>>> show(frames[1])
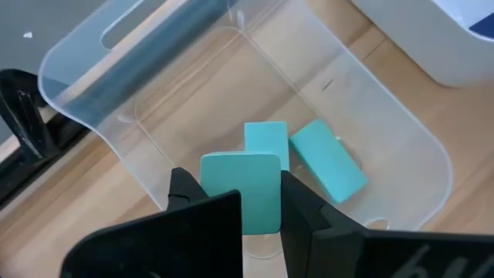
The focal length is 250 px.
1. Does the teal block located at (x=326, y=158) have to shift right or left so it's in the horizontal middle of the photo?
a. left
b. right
a. left
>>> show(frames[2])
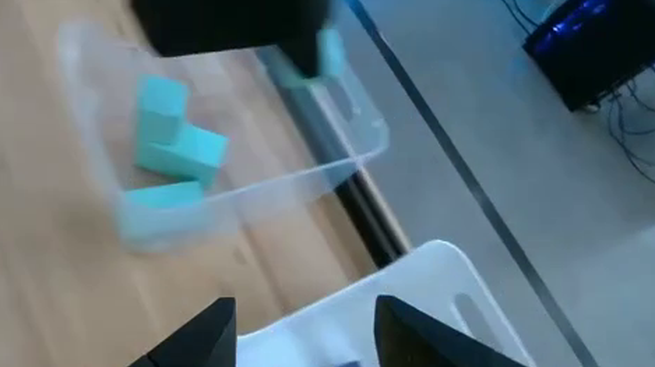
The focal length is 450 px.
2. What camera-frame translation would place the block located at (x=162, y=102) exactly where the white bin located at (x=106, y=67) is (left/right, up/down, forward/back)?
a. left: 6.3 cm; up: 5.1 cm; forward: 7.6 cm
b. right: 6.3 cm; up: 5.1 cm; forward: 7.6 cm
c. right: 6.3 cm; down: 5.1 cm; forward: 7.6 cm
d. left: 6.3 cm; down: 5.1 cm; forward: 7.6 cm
a. left: 6.3 cm; up: 5.1 cm; forward: 7.6 cm
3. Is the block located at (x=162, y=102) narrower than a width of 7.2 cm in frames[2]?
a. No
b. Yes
b. Yes
